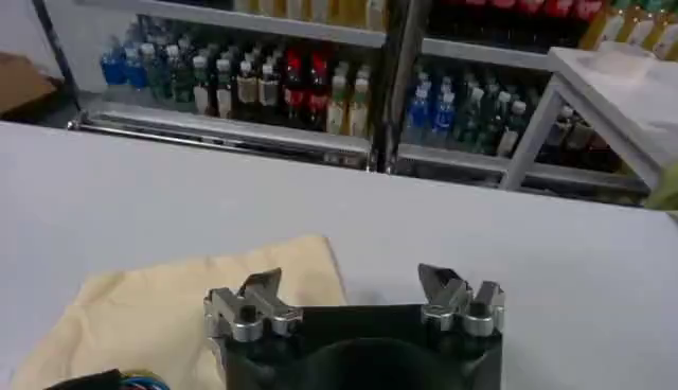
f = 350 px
Going by depth from the camera, is pixel (x=129, y=275) the nearer one relative to pixel (x=643, y=179)?
yes

Check whether the distance from the camera to pixel (x=586, y=167) exceeds 51 centimeters.
yes

does pixel (x=617, y=183) exceed 230 centimeters in distance from the camera
no

depth of pixel (x=103, y=88)
Measure in centimeters.
115.9 centimeters

